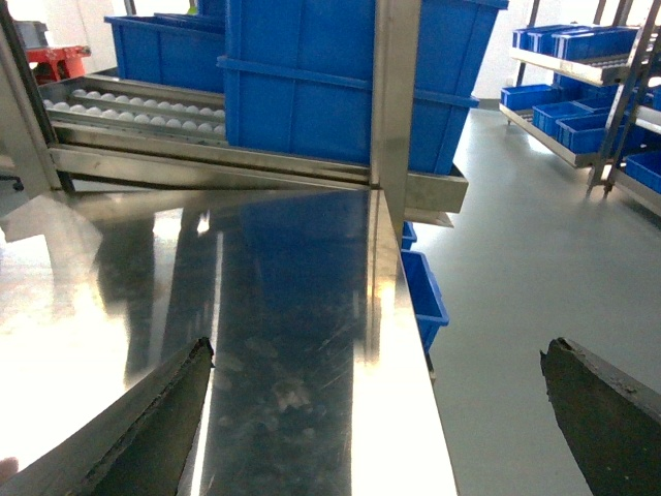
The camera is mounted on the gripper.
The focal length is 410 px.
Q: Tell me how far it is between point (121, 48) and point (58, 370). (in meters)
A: ~1.070 m
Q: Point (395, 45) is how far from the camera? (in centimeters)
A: It's about 63.4 cm away.
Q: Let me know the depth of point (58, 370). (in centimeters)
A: That's 37.1 cm.
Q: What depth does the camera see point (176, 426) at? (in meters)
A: Approximately 0.081 m.
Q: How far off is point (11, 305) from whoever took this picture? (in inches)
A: I'd say 17.8 in.
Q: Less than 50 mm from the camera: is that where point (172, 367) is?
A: No
